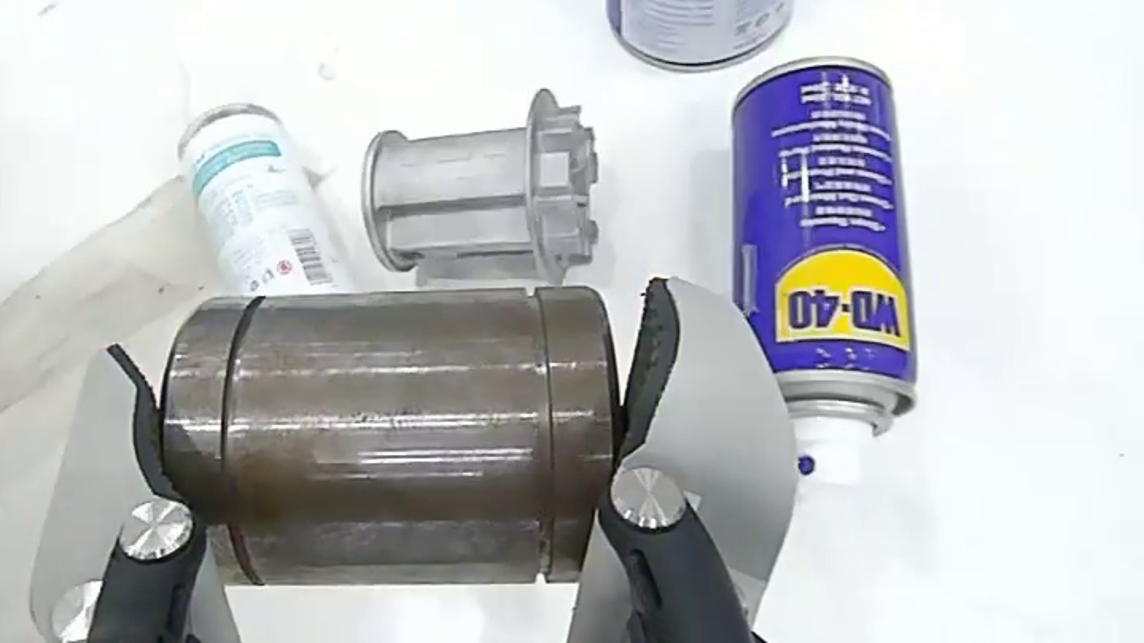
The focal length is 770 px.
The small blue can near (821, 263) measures 4.2 cm across.
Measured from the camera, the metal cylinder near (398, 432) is 10.8 cm away.
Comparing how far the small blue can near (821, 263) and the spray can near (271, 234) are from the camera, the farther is the spray can.
